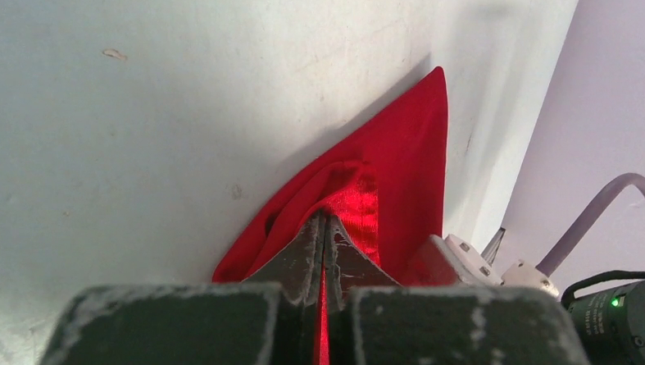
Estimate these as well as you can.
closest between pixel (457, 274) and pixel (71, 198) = pixel (71, 198)
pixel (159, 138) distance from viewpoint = 8.9 cm
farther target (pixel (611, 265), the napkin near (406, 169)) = pixel (611, 265)
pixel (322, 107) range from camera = 13.3 cm
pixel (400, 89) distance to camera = 17.4 cm
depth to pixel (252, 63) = 10.2 cm
